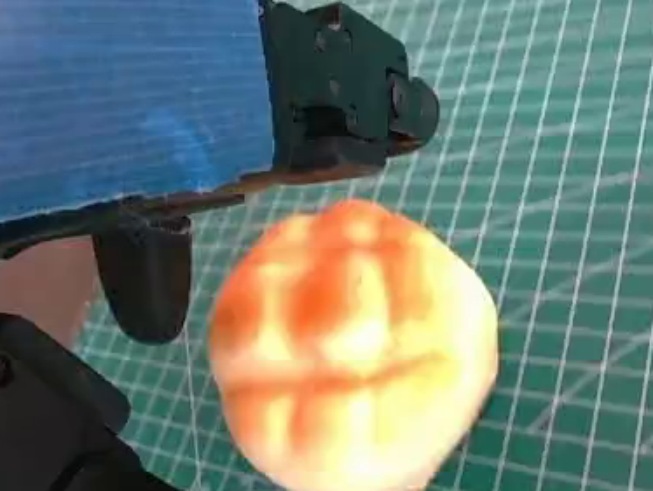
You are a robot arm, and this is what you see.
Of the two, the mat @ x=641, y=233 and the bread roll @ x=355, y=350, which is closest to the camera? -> bread roll
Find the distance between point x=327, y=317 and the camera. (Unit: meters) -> 0.158
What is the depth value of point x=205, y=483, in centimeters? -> 19.9
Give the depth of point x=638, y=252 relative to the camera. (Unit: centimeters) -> 19.0
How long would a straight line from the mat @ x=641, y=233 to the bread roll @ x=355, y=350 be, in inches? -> 3.6
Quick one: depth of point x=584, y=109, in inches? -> 8.8
